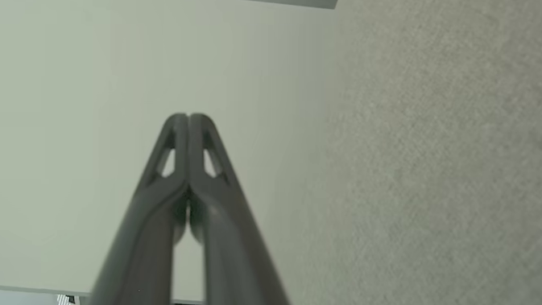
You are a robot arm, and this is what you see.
Tell me which of the surface at <393, 204> and the surface at <490, 0> sits nearer to the lens. the surface at <490, 0>
Please estimate how far the surface at <393, 204> lies from the surface at <395, 43>. approximately 10.6 centimeters
Distance of the surface at <407, 195> from the lens? approximately 25.8 centimeters
Depth of the surface at <395, 43> from the viewer? approximately 27.9 centimeters
quick q: the surface at <469, 16> farther from cam than the surface at <368, 248>? Write 1 for yes and 0 for no. 0
